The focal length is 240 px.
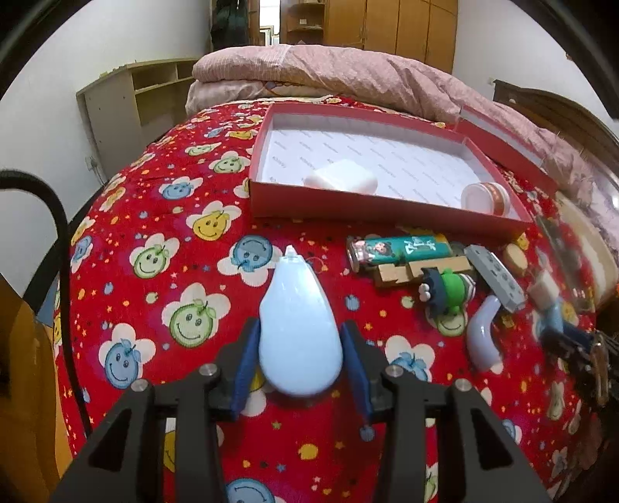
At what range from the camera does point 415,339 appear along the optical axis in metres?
0.12

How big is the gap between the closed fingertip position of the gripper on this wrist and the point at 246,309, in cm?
3.1

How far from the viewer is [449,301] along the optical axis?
4.85 inches

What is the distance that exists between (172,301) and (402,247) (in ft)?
0.49

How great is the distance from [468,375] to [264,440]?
123mm

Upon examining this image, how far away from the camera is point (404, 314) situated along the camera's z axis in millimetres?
132

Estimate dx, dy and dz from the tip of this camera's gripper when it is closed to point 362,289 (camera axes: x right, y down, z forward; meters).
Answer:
(0.039, -0.020, 0.010)

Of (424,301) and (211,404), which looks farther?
(424,301)

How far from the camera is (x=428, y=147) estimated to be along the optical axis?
265mm

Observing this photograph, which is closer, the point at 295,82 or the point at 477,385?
the point at 477,385

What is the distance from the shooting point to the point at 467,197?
176mm

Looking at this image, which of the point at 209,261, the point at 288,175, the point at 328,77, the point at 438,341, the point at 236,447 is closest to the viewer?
the point at 236,447

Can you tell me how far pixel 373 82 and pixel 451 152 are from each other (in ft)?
1.63

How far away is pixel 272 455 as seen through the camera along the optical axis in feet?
0.28

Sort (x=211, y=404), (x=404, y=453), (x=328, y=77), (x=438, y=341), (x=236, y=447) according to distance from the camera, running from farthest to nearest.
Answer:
(x=328, y=77) > (x=438, y=341) > (x=236, y=447) > (x=211, y=404) > (x=404, y=453)

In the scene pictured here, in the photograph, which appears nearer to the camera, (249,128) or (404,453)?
(404,453)

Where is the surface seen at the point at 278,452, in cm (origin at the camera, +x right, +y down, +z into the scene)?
(-1.0, 9.1, 8.8)

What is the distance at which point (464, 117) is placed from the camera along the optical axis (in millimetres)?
414

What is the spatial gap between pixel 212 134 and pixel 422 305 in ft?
1.03

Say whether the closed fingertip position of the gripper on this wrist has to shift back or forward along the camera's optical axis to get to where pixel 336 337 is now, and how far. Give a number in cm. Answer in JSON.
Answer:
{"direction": "back", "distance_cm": 2.2}

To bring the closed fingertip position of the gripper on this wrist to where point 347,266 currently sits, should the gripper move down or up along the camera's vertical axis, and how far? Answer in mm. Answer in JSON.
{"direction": "up", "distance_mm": 33}

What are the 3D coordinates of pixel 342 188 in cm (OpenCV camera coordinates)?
(3.1, -5.4, 16.1)

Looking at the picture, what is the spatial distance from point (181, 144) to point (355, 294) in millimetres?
275

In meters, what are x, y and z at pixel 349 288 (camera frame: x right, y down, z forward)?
(0.030, 0.014, 0.140)

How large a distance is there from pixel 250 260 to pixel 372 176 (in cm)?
11.8

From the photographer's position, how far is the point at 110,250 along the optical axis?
0.14m

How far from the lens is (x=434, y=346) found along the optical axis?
0.12m
